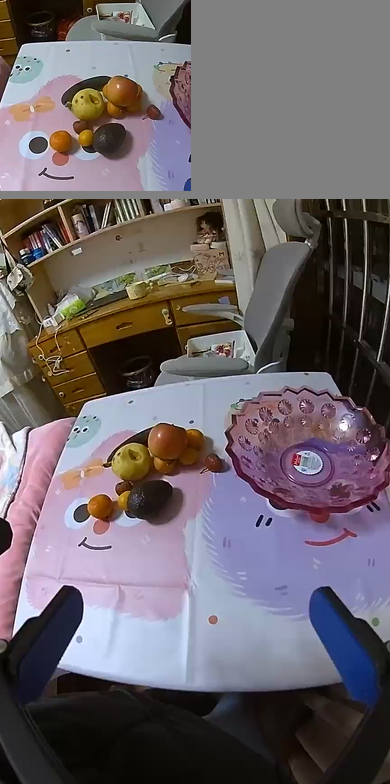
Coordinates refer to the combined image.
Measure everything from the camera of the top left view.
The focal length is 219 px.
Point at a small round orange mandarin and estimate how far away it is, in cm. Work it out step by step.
Pixel: (60, 141)
Edges: (53, 133), (70, 150)
Size in the image = √((70 - 53)² + (150 - 133)²) = 24 px
Actual size ≈ 4.9 cm
Distance = focal length × actual size / size in the image = 219 × 4.9 / 24 = 44.7 cm
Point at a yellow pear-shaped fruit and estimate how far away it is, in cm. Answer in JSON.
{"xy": [88, 103], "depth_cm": 43.8}
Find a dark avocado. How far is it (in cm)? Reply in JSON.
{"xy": [109, 138], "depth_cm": 40.3}
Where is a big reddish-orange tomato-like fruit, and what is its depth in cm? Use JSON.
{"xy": [122, 90], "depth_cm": 43.3}
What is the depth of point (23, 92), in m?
0.542
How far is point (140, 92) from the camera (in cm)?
50.0
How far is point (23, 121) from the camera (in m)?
0.489
